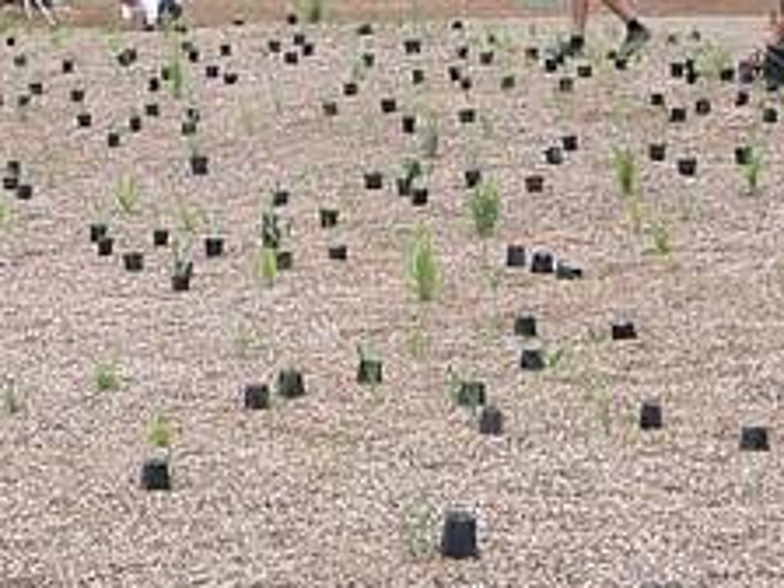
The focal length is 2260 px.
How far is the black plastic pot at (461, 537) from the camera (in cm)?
633.6
